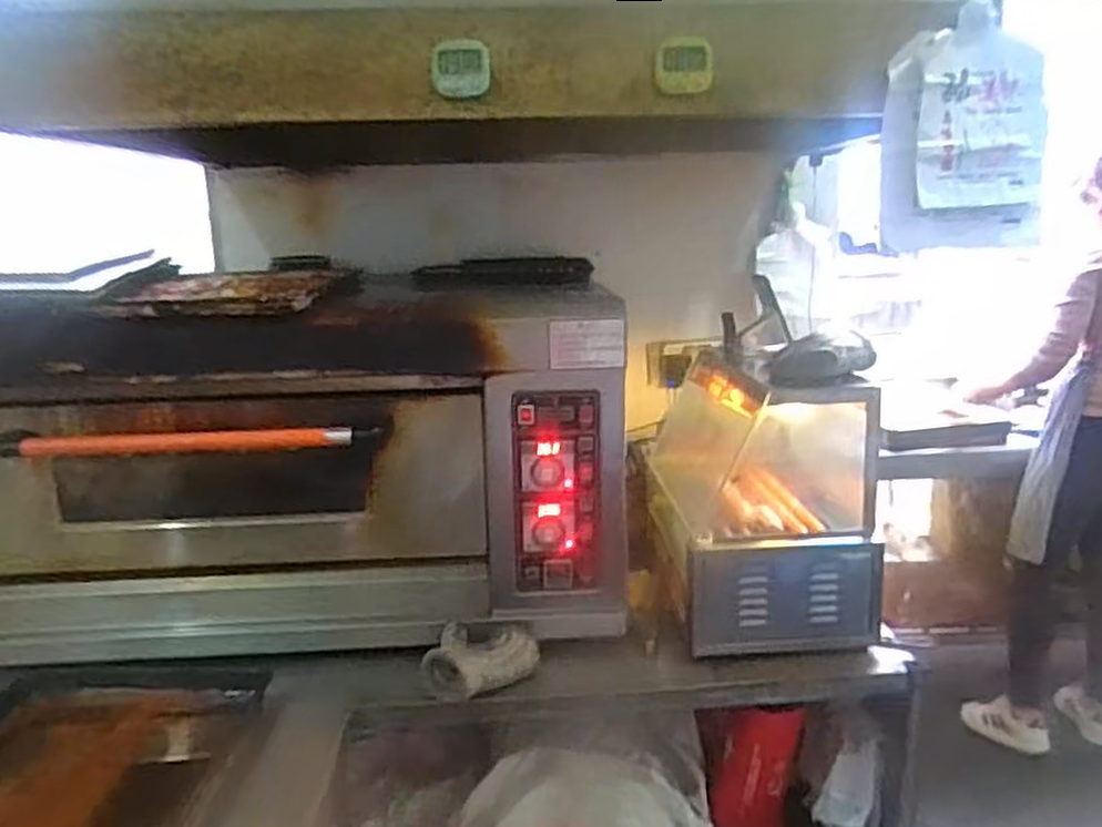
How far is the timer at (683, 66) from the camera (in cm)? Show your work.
Opposite edges: (654, 66), (713, 66)
Physical span ~ 8.4 cm
Apparent span = 713 - 654 = 59 px
Focal length ~ 830 px
Depth = focal length * physical span / apparent span = 830 * 8.4 / 59 = 118.2 cm
